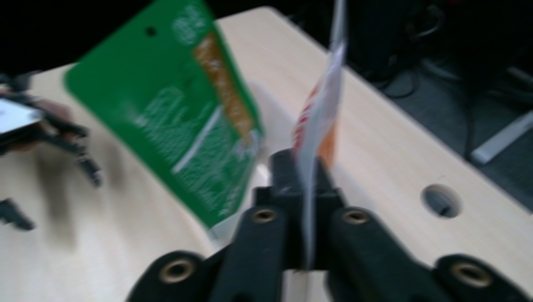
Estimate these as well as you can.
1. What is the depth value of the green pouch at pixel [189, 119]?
Approximately 0.239 meters.
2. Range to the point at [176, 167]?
Approximately 0.235 meters.
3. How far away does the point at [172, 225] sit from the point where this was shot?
Approximately 0.334 meters.
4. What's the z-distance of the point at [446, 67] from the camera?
Approximately 1.546 meters.
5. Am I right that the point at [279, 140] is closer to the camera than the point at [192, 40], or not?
No.
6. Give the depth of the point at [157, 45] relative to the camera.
Approximately 0.210 meters.
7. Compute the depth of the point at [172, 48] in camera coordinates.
Approximately 0.222 meters.
